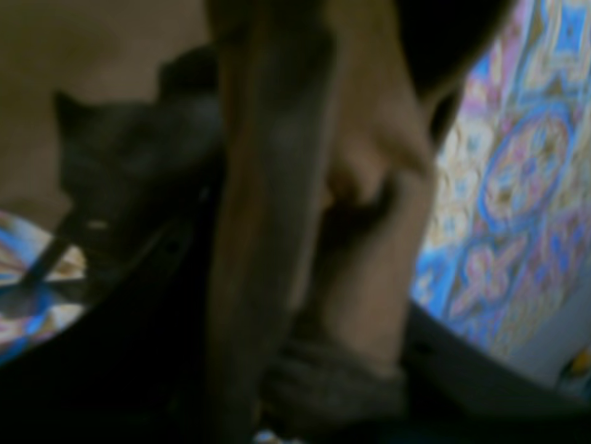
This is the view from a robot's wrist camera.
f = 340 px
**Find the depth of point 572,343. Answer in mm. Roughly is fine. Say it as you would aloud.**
Four hundred sixty-four millimetres.

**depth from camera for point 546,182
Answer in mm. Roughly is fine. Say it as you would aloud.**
Two hundred eighty-one millimetres.

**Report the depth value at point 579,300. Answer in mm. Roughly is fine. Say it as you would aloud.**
Four hundred thirteen millimetres.

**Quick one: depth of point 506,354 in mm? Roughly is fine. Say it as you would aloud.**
Three hundred eighty-six millimetres.

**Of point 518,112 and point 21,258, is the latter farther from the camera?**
Nope.

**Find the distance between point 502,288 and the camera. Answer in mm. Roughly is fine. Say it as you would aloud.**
Three hundred twenty-one millimetres.

